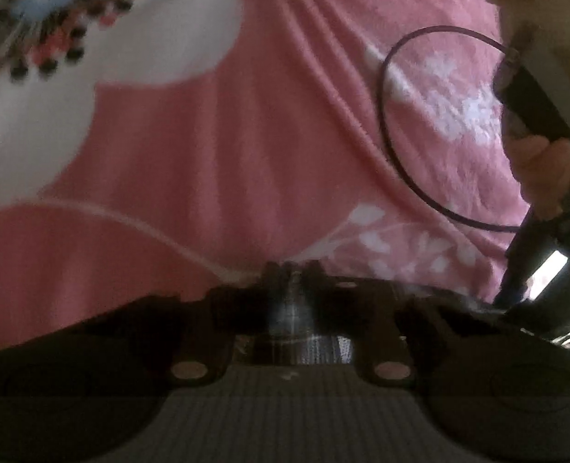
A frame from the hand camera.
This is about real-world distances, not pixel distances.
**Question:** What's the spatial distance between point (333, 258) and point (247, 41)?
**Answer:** 12.7cm

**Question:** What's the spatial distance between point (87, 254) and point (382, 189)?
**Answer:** 16.0cm

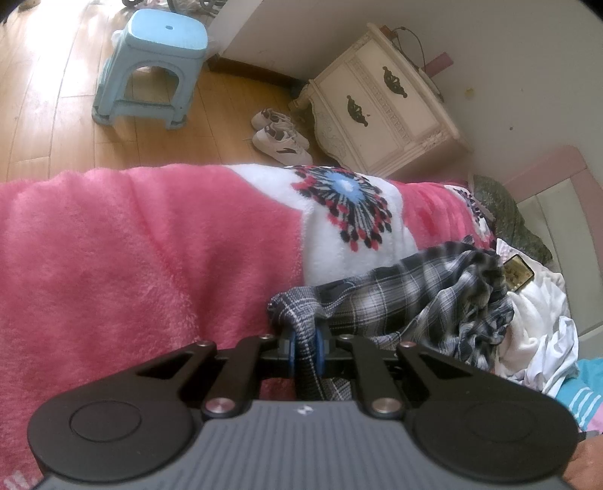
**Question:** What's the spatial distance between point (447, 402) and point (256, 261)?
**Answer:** 12.0cm

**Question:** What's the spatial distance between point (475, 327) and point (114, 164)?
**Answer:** 84.9cm

